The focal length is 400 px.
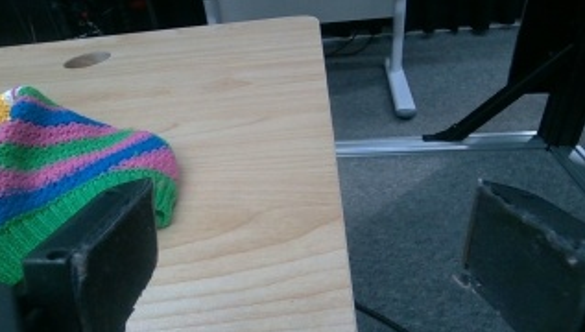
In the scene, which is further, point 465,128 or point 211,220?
point 465,128

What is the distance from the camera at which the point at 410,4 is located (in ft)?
6.591

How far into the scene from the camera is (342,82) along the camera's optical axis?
5.683 ft

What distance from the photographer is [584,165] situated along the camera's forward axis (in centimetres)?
113.9

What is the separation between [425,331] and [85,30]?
173.2cm

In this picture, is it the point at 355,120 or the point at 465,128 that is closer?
the point at 465,128

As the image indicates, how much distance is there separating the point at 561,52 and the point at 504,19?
3.478ft

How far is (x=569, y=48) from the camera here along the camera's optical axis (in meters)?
1.087

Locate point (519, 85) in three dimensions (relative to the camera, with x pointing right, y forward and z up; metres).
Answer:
(0.634, 1.165, 0.223)

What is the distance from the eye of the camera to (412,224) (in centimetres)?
102.4

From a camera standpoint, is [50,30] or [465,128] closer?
[465,128]

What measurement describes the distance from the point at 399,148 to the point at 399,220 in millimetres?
309

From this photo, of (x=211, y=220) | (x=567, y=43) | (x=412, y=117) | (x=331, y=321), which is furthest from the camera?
(x=412, y=117)

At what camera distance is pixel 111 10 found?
172.6cm

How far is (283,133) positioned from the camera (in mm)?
260

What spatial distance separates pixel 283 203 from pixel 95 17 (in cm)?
186.9

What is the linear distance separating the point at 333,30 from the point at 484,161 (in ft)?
3.974

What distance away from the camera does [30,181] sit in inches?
7.18

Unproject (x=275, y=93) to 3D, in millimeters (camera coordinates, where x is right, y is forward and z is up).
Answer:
(-13, 311, 56)

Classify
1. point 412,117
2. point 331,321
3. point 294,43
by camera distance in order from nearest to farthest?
1. point 331,321
2. point 294,43
3. point 412,117

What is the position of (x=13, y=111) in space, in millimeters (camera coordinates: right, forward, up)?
(-143, 198, 28)

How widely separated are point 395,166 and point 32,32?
145.5 centimetres

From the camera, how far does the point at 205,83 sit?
1.116ft
